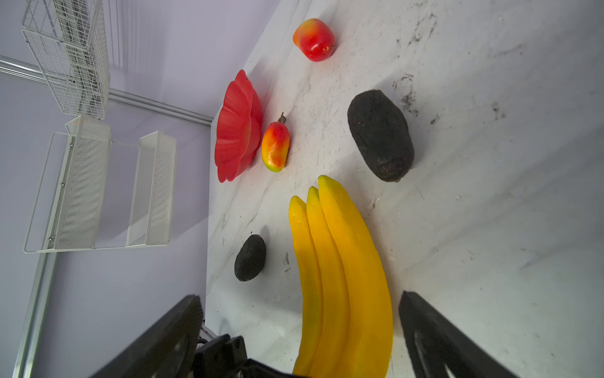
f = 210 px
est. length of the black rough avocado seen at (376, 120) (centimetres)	8.7
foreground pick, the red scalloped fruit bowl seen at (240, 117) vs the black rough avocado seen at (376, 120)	black rough avocado
